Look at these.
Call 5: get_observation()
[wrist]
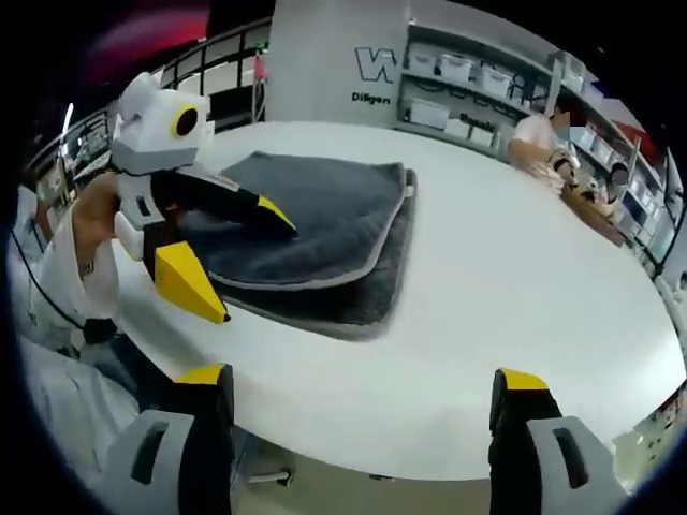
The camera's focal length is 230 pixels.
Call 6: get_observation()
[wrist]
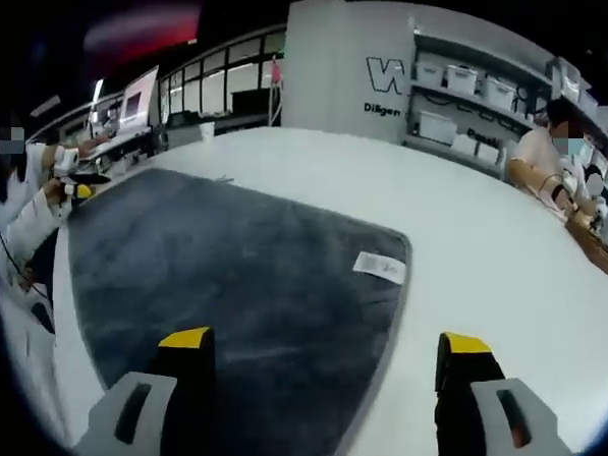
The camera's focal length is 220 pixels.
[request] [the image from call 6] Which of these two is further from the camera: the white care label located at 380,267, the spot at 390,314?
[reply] white care label located at 380,267
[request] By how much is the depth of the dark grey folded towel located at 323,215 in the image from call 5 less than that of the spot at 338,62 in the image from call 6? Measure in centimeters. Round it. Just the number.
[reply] 189
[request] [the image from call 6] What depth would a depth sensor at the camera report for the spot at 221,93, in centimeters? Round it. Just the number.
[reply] 392
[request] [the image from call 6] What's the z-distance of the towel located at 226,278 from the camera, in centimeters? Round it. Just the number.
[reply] 19
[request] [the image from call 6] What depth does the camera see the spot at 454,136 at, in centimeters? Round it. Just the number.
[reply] 163
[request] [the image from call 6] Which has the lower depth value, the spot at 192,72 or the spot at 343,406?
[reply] spot at 343,406
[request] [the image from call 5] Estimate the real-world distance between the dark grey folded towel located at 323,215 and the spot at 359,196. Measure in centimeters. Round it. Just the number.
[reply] 7
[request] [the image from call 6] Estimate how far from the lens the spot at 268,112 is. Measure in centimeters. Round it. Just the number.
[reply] 277
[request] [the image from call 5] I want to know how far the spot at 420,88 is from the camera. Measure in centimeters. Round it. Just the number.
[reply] 214
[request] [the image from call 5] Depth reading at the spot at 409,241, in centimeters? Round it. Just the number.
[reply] 26
